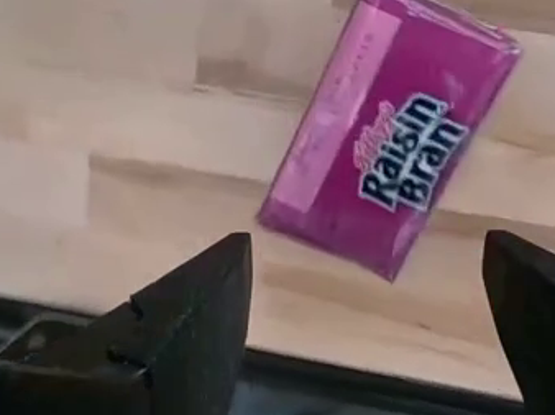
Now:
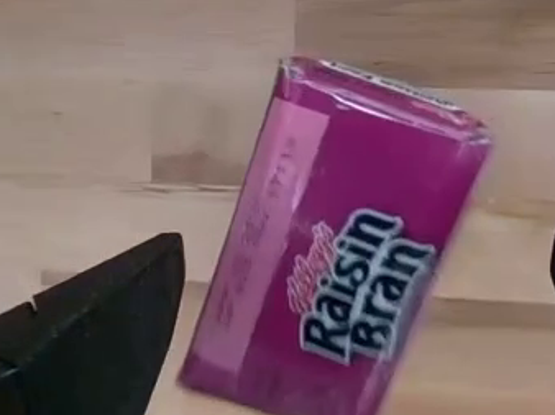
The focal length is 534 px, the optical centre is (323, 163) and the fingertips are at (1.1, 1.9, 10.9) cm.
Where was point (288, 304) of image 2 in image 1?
[353, 161]
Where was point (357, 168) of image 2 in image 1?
[417, 62]
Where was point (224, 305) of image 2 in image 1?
[301, 160]
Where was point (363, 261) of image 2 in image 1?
[415, 133]
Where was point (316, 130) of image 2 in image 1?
[389, 30]
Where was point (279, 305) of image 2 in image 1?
[346, 162]
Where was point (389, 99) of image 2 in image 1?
[446, 13]
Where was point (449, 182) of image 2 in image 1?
[485, 81]
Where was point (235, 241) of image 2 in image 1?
[315, 112]
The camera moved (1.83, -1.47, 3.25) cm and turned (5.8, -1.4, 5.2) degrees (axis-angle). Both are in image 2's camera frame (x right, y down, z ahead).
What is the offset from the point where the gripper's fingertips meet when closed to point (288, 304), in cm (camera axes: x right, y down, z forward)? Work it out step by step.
In image 1: (353, 161)
Lens distortion: small
With the camera's turn undone = (353, 161) rotated by (-5.8, 1.4, -5.2) degrees = (368, 212)
Parallax in y = 212 - 304 = -92 px
Pixels from centre = 212 - 163 = 49 px
Depth = (focal length · move down - pixels from centre · move ahead) / parallax = (534 · (-1.47) - 49 · 3.25) / (-92) = (-784.98 - 159.25) / (-92) = -944.23 / (-92) = 10.3 cm
Right of the camera = (x - centre x) · depth / focal length = (288 - 323) · 10.3 / 534 = -0.7 cm
Down from the camera = (y - centre y) · depth / focal length = (304 - 163) · 10.3 / 534 = 2.7 cm
From the fingertips = (right, down, depth) - fingertips = (-0.7, 2.7, 10.3) - (1.1, 1.9, 10.9) = (-1.8, 0.8, -0.6) cm
If I closed now, would that point be between the fingertips? yes
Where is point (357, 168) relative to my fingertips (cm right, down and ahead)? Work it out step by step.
In image 1: (417, 62)
Lens distortion: small
With the camera's turn undone = (417, 62) rotated by (-5.8, 1.4, -5.2) degrees = (422, 108)
Parallax in x = 422 - 357 = 65 px
Pixels from centre = 422 - 323 = 99 px
Depth = (focal length · move right - pixels from centre · move ahead) / parallax = (534 · 1.83 - 99 · 3.25) / 65 = (977.22 - 321.75) / 65 = 655.47 / 65 = 10.1 cm
Right of the camera = (x - centre x) · depth / focal length = (357 - 323) · 10.1 / 534 = 0.6 cm
Down from the camera = (y - centre y) · depth / focal length = (168 - 163) · 10.1 / 534 = 0.1 cm
From the fingertips = (right, down, depth) - fingertips = (0.6, 0.1, 10.1) - (1.1, 1.9, 10.9) = (-0.5, -1.8, -0.8) cm
If I closed now, would that point be between the fingertips? no
